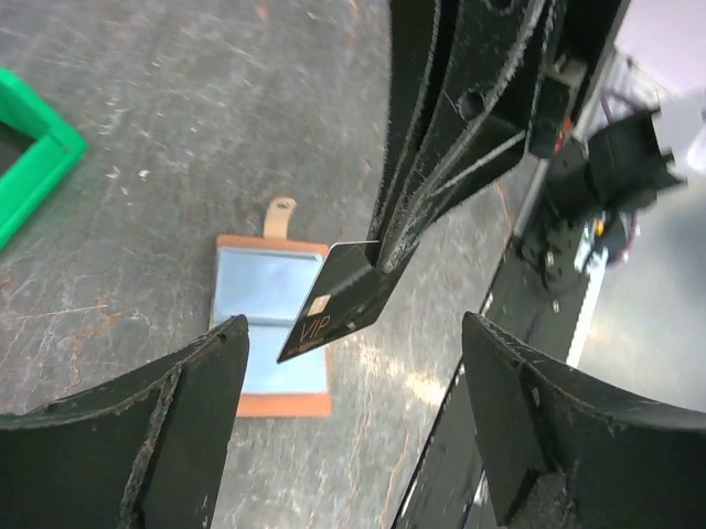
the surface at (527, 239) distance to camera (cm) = 49.5
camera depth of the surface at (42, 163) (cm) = 32.8
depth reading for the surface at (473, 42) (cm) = 12.2
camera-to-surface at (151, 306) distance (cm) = 36.4
